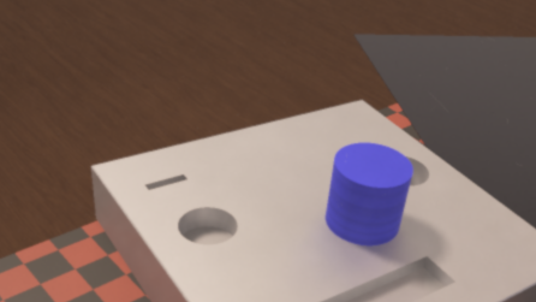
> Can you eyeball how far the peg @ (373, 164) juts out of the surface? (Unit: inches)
1 in
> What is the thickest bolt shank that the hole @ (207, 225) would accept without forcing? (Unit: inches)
1 in
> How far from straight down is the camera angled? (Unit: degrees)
57 deg
